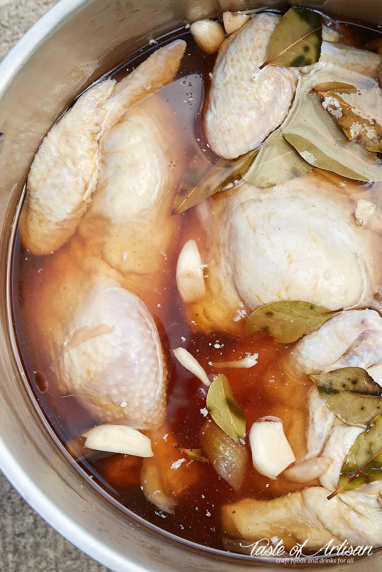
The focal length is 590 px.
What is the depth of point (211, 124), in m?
0.295
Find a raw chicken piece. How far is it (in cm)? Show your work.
Location: (82, 151)
Opposite edges: (23, 242), (176, 40)
Size in the image = sqrt((176 - 23)^2 + (242 - 40)^2) = 253 px
Real size ≈ 12.8 cm
Depth = focal length * real size / size in the image = 590 * 12.8 / 253 = 29.8 cm
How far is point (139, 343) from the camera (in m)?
0.292
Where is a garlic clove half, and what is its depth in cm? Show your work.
Location: (118, 440)
Opposite edges: (83, 434), (151, 446)
Size in the image = sqrt((151 - 83)^2 + (446 - 434)^2) = 69 px
Real size ≈ 3.4 cm
Depth = focal length * real size / size in the image = 590 * 3.4 / 69 = 29.1 cm
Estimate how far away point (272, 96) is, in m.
0.283
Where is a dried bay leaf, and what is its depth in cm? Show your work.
Location: (287, 319)
Opposite edges: (245, 325), (338, 310)
Size in the image = sqrt((338 - 245)^2 + (325 - 310)^2) = 94 px
Real size ≈ 4.5 cm
Depth = focal length * real size / size in the image = 590 * 4.5 / 94 = 28.2 cm
